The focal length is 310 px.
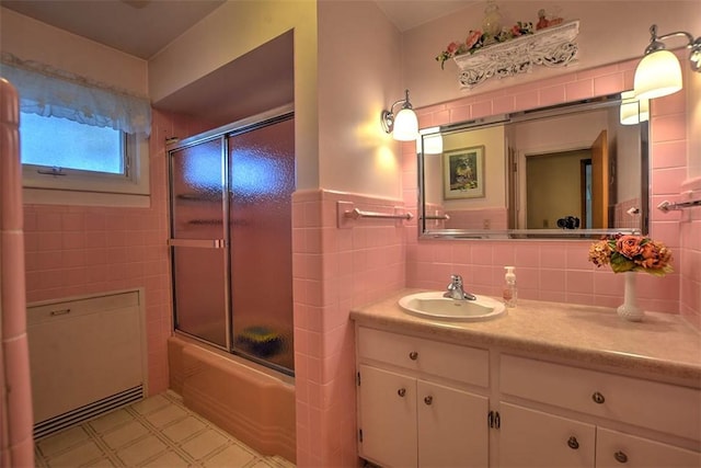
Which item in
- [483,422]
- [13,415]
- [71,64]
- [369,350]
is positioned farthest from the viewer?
[71,64]

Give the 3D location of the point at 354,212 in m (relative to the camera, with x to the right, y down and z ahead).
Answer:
(0.02, -0.10, 1.36)

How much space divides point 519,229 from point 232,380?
1704 mm

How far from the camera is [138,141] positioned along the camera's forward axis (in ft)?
6.75

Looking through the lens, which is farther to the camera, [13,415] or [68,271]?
[68,271]

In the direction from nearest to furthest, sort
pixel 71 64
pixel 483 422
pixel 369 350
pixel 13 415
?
pixel 13 415
pixel 483 422
pixel 369 350
pixel 71 64

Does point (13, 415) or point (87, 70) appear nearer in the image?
point (13, 415)

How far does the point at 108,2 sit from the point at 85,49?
0.45m

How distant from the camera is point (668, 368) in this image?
857mm

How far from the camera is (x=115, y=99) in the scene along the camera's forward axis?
190 cm

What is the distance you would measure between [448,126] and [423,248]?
70cm

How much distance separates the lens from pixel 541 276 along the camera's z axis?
1.50m

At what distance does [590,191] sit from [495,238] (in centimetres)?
45

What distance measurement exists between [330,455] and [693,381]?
1.25 metres

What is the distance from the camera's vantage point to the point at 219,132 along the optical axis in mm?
1877

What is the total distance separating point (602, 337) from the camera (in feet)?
3.41

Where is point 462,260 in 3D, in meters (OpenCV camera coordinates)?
(0.62, 0.14, 1.70)

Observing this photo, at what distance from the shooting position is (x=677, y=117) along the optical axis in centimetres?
124

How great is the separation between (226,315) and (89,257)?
0.88 m

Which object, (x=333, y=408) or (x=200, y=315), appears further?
(x=200, y=315)

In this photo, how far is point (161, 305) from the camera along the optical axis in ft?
7.14

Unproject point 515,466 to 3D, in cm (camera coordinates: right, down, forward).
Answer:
(58, 82, 110)

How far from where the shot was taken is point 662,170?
49.8 inches
